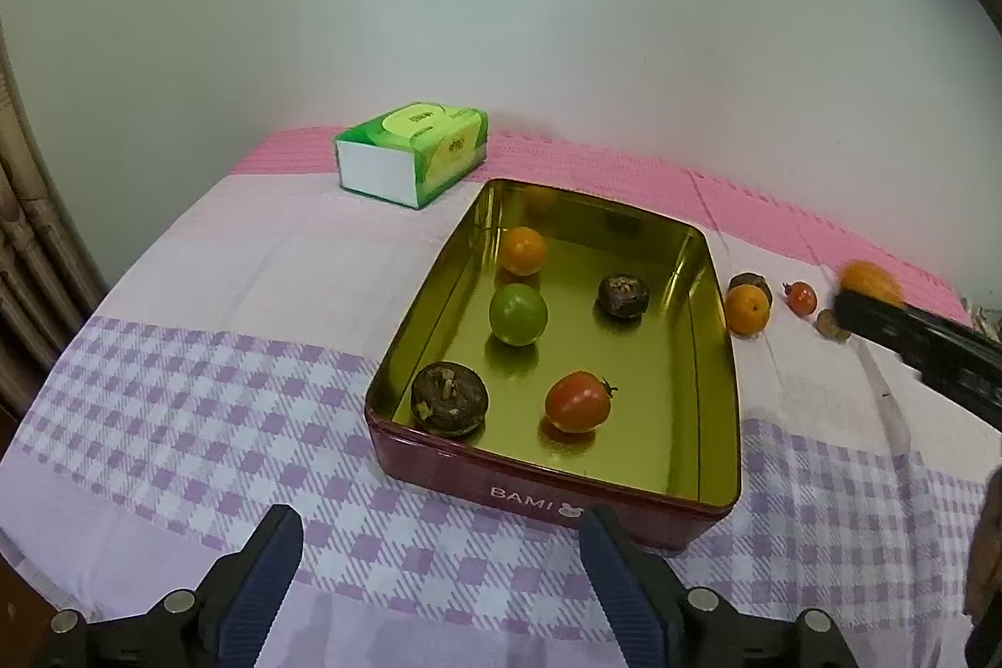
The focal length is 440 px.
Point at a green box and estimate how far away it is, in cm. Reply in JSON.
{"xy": [410, 153], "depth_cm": 33.4}
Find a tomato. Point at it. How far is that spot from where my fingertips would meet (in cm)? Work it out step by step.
Where the fingertips would meet: at (440, 508), depth ≈ 13.1 cm
Tomato: at (578, 402), depth ≈ 21.6 cm
Ahead = object depth - fingertip depth = 21.6 - 13.1 = 8.5 cm
Right of the fingertips ≈ 6.9 cm
Down from the fingertips ≈ -3.0 cm
Straight-line distance = sqrt(ahead^2 + right^2 + down^2) = sqrt(8.5^2 + 6.9^2 + (-3.0)^2) = 11.4 cm
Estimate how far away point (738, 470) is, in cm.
16.6
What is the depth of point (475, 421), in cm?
22.4
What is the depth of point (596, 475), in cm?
22.0
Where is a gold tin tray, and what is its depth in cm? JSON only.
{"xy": [661, 461], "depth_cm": 22.3}
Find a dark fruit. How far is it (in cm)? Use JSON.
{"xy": [622, 295], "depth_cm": 27.7}
